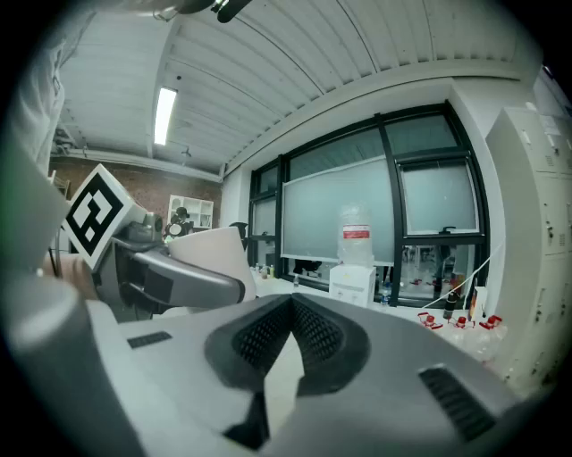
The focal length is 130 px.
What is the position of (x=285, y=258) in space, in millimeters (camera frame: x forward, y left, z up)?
(2131, 57, -486)

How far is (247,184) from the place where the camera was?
2.726 meters

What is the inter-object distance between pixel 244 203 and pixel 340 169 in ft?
6.262

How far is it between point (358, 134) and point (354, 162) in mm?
450

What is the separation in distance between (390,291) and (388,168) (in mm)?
1308

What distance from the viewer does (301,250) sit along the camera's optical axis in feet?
6.215

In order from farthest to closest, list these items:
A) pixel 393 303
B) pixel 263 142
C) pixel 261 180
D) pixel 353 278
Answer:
pixel 261 180, pixel 263 142, pixel 393 303, pixel 353 278

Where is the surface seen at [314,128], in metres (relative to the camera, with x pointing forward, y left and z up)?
(1.585, -0.340, 1.365)

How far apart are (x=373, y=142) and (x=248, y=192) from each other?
236.5 cm

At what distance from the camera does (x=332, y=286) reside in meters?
0.937

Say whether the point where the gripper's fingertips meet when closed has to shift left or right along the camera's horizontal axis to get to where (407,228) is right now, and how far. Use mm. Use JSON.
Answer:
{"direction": "right", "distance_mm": 1109}

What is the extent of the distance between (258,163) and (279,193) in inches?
37.71

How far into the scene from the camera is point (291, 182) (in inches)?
82.50

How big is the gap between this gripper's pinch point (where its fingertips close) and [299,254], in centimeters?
183.9

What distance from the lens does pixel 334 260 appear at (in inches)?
61.34

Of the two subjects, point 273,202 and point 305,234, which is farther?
point 273,202

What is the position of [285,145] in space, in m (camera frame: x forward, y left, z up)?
(1.982, 0.058, 1.341)

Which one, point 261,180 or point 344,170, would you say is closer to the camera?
point 344,170

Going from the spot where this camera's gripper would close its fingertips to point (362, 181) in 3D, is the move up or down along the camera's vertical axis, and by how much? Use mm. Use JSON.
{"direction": "up", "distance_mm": 585}

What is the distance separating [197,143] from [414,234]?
11.525 feet

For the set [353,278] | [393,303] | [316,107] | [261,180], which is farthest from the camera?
[261,180]

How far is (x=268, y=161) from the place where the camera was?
8.075 feet

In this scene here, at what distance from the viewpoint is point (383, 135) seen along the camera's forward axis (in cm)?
114.8

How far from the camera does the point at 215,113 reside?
148.4cm

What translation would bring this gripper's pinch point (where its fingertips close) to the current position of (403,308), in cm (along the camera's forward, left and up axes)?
(82.4, -107.8, -70.1)

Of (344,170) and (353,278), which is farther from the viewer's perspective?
(344,170)

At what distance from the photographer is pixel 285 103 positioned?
146.1cm
